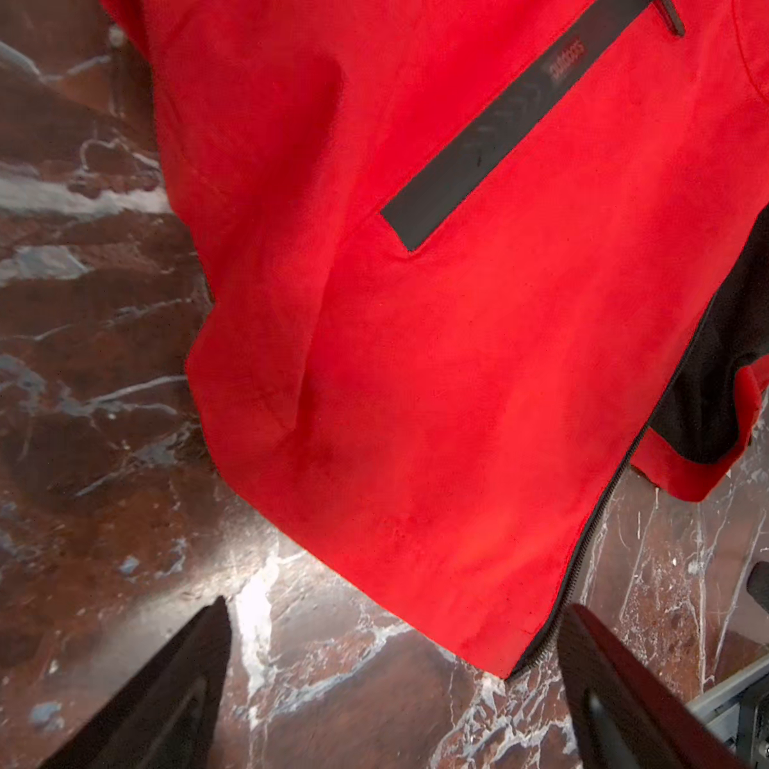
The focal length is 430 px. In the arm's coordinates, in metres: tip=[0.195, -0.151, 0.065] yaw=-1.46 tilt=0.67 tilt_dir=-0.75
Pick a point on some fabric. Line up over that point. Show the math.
Fabric: pixel (431, 391)
Where the gripper would land: (304, 543)
Gap right in the image ≈ 0.043 m
Gap up in the image ≈ 0.044 m
Image right, in the arm's axes = (cos(yaw), sin(yaw)) = (cos(-1.46), sin(-1.46)) = (0.111, -0.994)
Image up, in the arm's axes = (-sin(yaw), cos(yaw)) = (0.994, 0.111)
Move = gap right × image right + gap up × image up = 0.043 × (0.111, -0.994) + 0.044 × (0.994, 0.111) = (0.049, -0.038) m
Target = tip + move = (0.195, -0.151) + (0.049, -0.038) = (0.244, -0.189) m
Distance to move = √(0.049² + (-0.038)²) = 0.062 m
Lined up to begin with (within 0.02 m)? 0.062 ≥ 0.02, so no
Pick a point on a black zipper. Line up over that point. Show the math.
Black zipper: pixel (538, 647)
Where the gripper would land: (304, 543)
Gap right in the image ≈ 0.111 m
Gap up in the image ≈ -0.070 m
Image right, in the arm's axes = (cos(yaw), sin(yaw)) = (cos(-1.46), sin(-1.46)) = (0.111, -0.994)
Image up, in the arm's axes = (-sin(yaw), cos(yaw)) = (0.994, 0.111)
Move = gap right × image right + gap up × image up = 0.111 × (0.111, -0.994) + (-0.070) × (0.994, 0.111) = (-0.057, -0.118) m
Target = tip + move = (0.195, -0.151) + (-0.057, -0.118) = (0.138, -0.269) m
Distance to move = √((-0.057)² + (-0.118)²) = 0.131 m
Lined up to begin with (within 0.02 m)? 0.131 ≥ 0.02, so no
